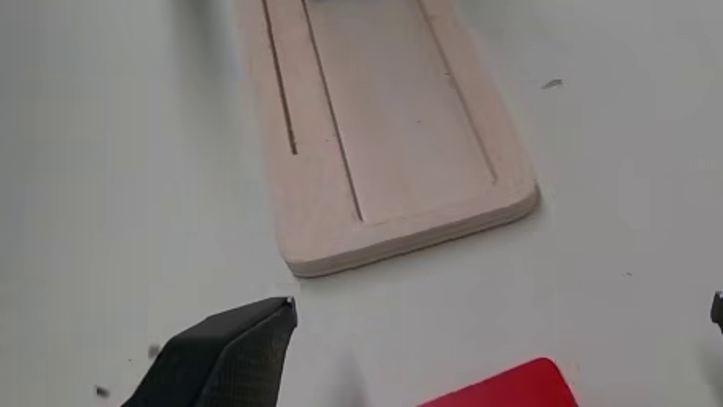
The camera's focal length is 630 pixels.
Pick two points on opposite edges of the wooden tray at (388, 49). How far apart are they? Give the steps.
Actual size ≈ 6.2 cm
Opposite edges: (254, 87), (463, 28)
Size in the image = √((463 − 254)² + (87 − 28)²) = 217 px
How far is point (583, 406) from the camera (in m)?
0.128
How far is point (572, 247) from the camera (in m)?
0.149
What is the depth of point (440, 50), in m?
0.178
